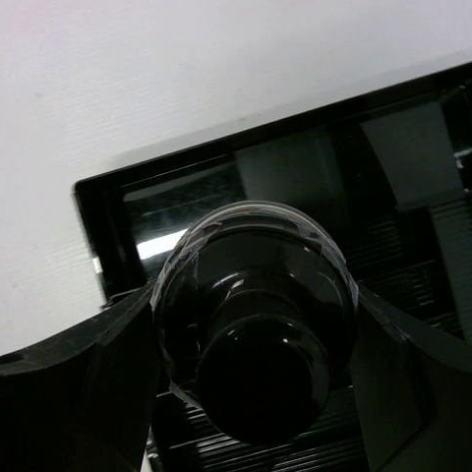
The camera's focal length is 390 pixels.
* **width across the wide black-capped jar (metres):** 0.059
